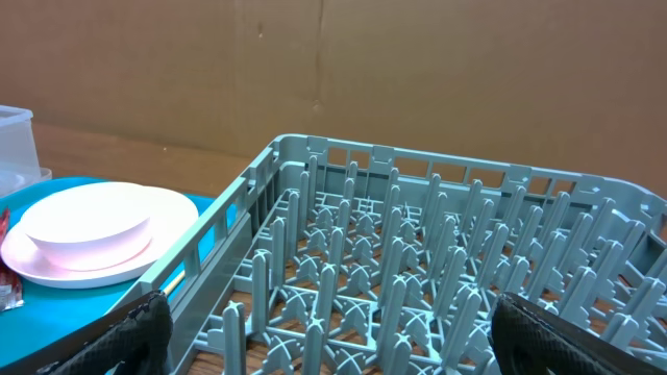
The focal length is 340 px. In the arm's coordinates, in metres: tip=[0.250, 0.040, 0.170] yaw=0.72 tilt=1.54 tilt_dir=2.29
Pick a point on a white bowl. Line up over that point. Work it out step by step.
White bowl: at (87, 225)
Spot straight below the gripper: below the image
Offset right in the image ≈ -0.225 m
Offset up in the image ≈ 0.201 m
Image right, in the arm's axes = (cos(yaw), sin(yaw)) = (cos(0.72), sin(0.72)) = (0.752, 0.659)
Image up, in the arm's axes = (-sin(yaw), cos(yaw)) = (-0.659, 0.752)
Move = offset right * image right + offset up * image up = -0.225 * (0.752, 0.659) + 0.201 * (-0.659, 0.752) = (-0.302, 0.003) m
New position = tip + move = (0.250, 0.040) + (-0.302, 0.003) = (-0.052, 0.043) m
Length of the move = sqrt((-0.302)^2 + 0.003^2) = 0.302 m
Already lined up (within 0.02 m)? 0.302 >= 0.02, so no
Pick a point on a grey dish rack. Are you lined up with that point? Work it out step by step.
Grey dish rack: at (367, 243)
Spot straight below the gripper: below the image
Offset right in the image ≈ 0.054 m
Offset up in the image ≈ 0.245 m
Image right, in the arm's axes = (cos(yaw), sin(yaw)) = (cos(0.72), sin(0.72)) = (0.752, 0.659)
Image up, in the arm's axes = (-sin(yaw), cos(yaw)) = (-0.659, 0.752)
Move = offset right * image right + offset up * image up = 0.054 * (0.752, 0.659) + 0.245 * (-0.659, 0.752) = (-0.121, 0.220) m
New position = tip + move = (0.250, 0.040) + (-0.121, 0.220) = (0.129, 0.260) m
Length of the move = sqrt((-0.121)^2 + 0.220^2) = 0.251 m
Lined up (within 0.02 m)? 0.251 >= 0.02, so no
